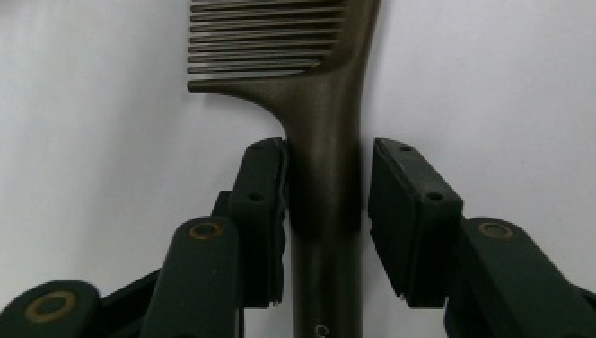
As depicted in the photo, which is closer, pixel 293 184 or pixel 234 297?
pixel 234 297

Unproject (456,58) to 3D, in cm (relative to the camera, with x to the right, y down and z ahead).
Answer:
(4.3, -3.0, 10.5)

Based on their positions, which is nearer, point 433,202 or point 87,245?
point 433,202

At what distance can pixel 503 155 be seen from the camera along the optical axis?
0.108 meters

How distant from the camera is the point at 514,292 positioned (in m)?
0.056

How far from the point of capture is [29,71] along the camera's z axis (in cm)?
11.1

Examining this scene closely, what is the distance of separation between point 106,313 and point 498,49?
109 millimetres

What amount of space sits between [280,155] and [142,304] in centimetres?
4.2

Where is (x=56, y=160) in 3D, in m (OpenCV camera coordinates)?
(-0.071, -0.002, 0.115)

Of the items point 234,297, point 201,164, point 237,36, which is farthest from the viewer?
point 201,164

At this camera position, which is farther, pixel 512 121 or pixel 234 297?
pixel 512 121

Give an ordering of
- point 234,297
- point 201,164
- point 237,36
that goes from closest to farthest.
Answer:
point 234,297 → point 237,36 → point 201,164

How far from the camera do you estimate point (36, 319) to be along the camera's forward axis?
2.15 inches

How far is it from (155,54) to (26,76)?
0.127ft

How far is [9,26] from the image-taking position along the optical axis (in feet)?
0.360

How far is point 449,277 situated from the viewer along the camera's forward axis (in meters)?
0.076

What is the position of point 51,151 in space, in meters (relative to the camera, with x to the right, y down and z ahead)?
(-0.072, -0.005, 0.115)

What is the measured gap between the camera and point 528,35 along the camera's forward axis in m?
0.103

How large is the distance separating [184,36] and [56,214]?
0.066 m

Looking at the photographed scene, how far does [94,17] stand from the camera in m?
0.108

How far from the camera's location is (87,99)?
4.40 inches

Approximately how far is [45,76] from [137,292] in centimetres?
7.8

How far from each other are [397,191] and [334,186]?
0.017 meters
